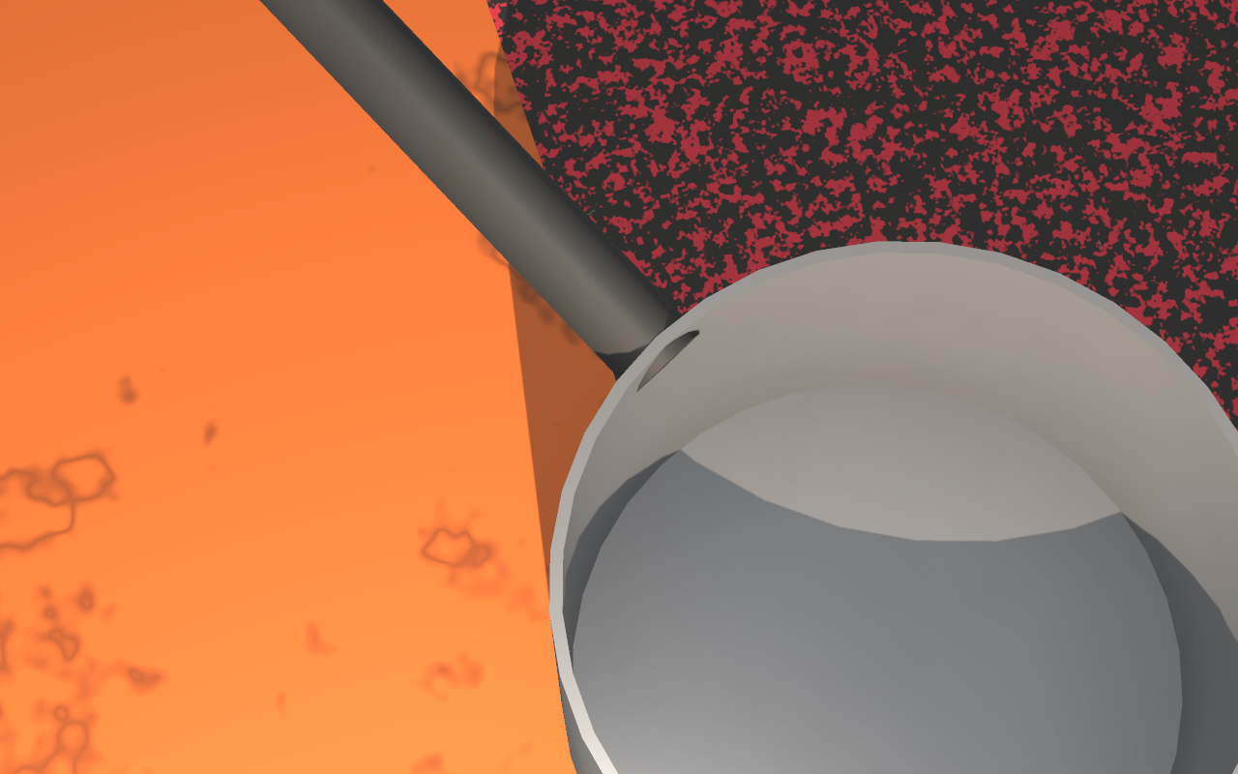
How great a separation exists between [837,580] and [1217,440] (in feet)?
0.390

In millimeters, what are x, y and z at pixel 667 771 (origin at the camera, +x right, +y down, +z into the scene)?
(13, 99, 728)

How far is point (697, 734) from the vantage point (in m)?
0.731

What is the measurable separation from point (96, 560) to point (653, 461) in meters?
0.149

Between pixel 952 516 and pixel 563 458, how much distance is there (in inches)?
4.12

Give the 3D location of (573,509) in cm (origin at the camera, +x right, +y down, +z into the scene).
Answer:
(-1.1, 2.8, 66.0)

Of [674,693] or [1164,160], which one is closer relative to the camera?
[674,693]

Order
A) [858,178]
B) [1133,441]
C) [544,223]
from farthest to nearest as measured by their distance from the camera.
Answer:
[858,178], [1133,441], [544,223]

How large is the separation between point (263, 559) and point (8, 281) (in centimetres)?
10.7

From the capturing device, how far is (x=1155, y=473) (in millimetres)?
716

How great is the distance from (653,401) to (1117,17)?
0.661 feet

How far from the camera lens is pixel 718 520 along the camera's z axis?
75.0 centimetres

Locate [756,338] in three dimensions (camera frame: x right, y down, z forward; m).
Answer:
(0.035, -0.012, 0.710)

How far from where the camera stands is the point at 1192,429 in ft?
2.233

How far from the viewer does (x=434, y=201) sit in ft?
2.565

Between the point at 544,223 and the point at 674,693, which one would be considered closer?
the point at 544,223

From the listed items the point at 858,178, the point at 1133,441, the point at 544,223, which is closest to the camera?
the point at 544,223

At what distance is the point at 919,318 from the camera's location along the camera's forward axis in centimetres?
71.7

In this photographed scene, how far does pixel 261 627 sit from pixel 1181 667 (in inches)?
9.46

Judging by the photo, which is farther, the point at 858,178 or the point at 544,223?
the point at 858,178

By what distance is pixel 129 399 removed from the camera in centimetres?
76.2

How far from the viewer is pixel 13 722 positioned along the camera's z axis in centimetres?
73.4

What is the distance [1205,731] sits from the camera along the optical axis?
2.301 feet
